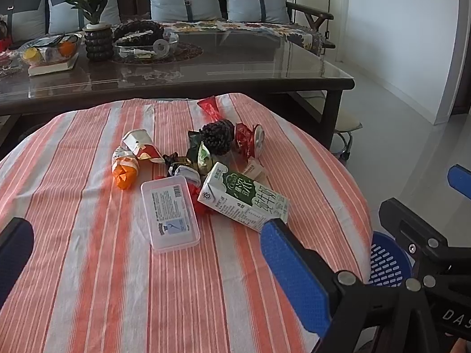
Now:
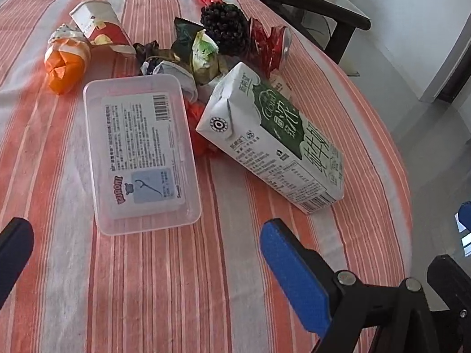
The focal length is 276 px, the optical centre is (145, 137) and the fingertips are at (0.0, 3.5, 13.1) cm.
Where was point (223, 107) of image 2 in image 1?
[206, 187]
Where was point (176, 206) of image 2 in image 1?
[187, 234]
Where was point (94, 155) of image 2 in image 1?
[148, 218]
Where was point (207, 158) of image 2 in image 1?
[208, 214]
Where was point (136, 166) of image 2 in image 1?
[168, 218]
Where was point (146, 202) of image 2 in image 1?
[173, 234]
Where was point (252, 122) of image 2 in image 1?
[222, 192]
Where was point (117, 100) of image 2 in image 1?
[156, 190]
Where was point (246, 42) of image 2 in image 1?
[227, 145]
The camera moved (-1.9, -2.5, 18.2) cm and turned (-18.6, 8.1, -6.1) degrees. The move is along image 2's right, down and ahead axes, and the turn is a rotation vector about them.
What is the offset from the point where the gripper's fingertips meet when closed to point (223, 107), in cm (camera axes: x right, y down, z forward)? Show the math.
Same point in image 1: (206, 187)
Lens distortion: small
Corrected for the turn = (206, 187) rotated by (18.6, -8.1, 6.1) degrees = (165, 100)
Parallax in x = 165 - 223 = -58 px
Pixels from centre = 165 - 145 = 20 px
Depth = (focal length * move right - pixels from centre * move ahead) / parallax = (276 * (-1.9) - 20 * 18.2) / (-58) = (-524.4 - 364) / (-58) = -888.4 / (-58) = 15.3 cm
Right of the camera ~ 4.5 cm
Down from the camera ~ -1.7 cm
From the fingertips = (right, down, depth) - fingertips = (4.5, -1.7, 15.3) - (0.0, 3.5, 13.1) = (4.5, -5.2, 2.2) cm
Between the fingers? no
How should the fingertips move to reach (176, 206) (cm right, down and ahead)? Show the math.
Same point in image 1: (187, 234)
Lens distortion: too large to triangulate
Depth by eye ~ 14.2 cm
Right of the camera ~ 1.6 cm
Down from the camera ~ 3.7 cm
From the fingertips = (right, down, depth) - fingertips = (1.6, 3.7, 14.2) - (0.0, 3.5, 13.1) = (1.6, 0.2, 1.1) cm
Between the fingers? maybe
